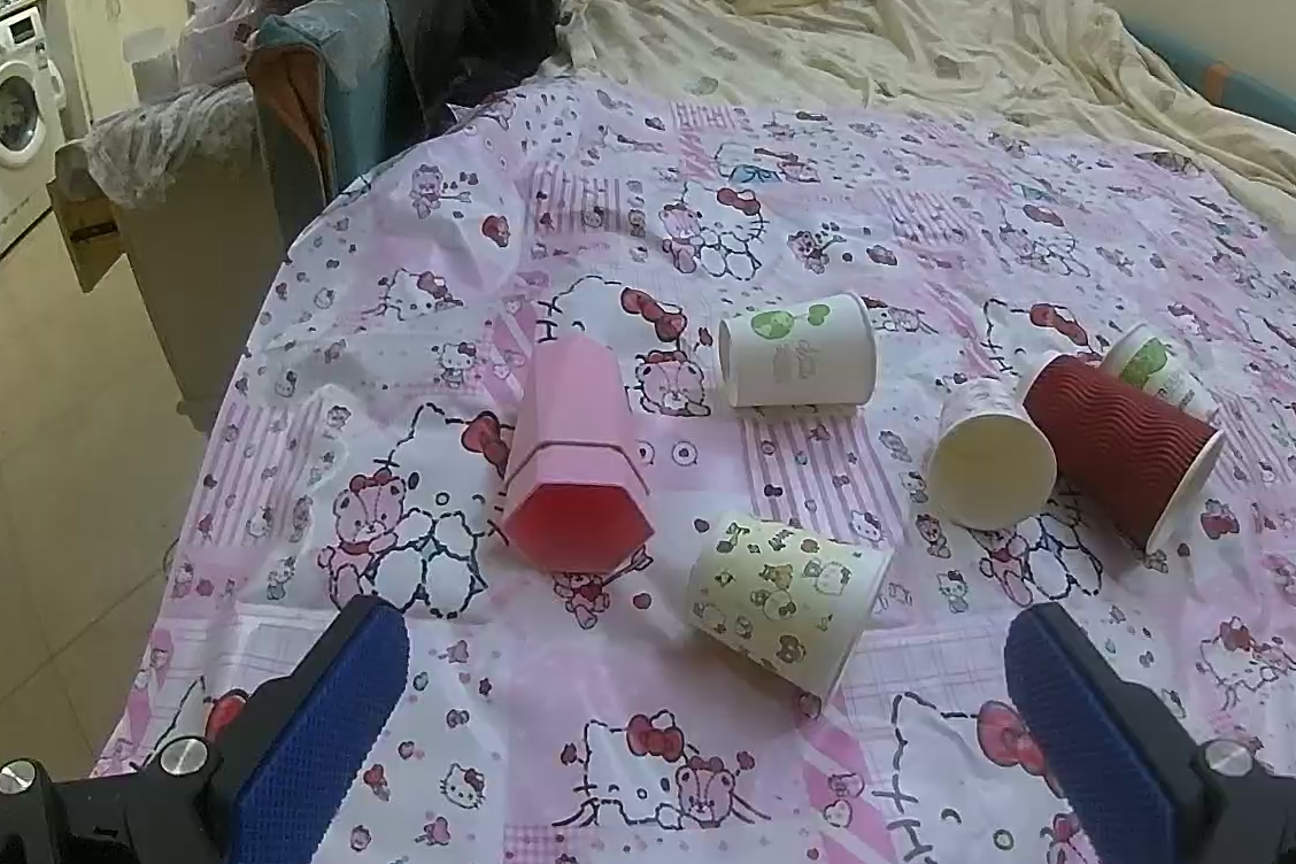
Do you know how wide the green-print cup at pixel (792, 353) is? -> 5.7cm
How far apart are the green-print cup at pixel (792, 353) and the red ribbed cup at pixel (1131, 450) in real space, point to point? -> 20.4cm
Estimate the camera's range to the green-print cup at pixel (792, 353). -> 39.3cm
How long is the green-print cup at pixel (792, 353) in reality? -> 8.9cm
